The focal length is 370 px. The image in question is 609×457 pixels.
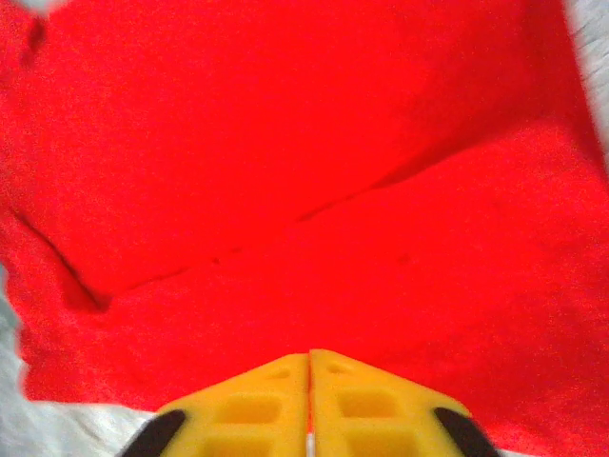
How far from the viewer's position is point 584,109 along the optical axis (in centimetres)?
13.2

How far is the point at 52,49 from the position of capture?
1.133ft

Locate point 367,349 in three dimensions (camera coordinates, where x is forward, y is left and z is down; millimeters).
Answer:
(193, -32, 63)

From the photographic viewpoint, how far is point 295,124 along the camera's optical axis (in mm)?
205

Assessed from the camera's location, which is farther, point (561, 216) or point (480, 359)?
point (480, 359)

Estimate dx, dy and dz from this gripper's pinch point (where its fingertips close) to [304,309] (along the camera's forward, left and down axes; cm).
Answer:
(12.1, 0.2, 1.1)

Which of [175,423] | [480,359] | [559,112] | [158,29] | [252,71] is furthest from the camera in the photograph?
[158,29]

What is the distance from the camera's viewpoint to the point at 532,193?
5.61 inches

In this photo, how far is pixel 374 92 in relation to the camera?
0.177 metres

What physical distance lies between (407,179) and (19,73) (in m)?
0.429

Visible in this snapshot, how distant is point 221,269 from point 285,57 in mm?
138

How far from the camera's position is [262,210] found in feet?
0.740

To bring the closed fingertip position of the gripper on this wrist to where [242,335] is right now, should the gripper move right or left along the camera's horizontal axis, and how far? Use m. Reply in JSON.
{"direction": "left", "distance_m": 0.043}

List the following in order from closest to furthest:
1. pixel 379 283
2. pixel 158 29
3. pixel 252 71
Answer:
1. pixel 379 283
2. pixel 252 71
3. pixel 158 29

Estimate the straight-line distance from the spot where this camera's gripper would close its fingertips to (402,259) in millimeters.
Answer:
97

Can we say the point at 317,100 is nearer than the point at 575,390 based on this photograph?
No

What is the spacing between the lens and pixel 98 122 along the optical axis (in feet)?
1.044

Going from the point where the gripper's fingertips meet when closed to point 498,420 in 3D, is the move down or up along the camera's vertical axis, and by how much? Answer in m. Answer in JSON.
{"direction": "down", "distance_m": 0.047}

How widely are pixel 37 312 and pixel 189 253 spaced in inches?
11.45

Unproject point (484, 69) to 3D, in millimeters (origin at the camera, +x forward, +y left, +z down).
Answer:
(148, -72, -64)

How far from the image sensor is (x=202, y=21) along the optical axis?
0.776ft

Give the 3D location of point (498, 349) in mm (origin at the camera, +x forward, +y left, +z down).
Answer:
(156, -81, 51)

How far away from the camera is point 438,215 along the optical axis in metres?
0.165

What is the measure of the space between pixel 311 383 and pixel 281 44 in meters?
0.187

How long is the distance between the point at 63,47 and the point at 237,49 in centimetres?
22.1

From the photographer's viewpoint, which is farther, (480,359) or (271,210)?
(271,210)
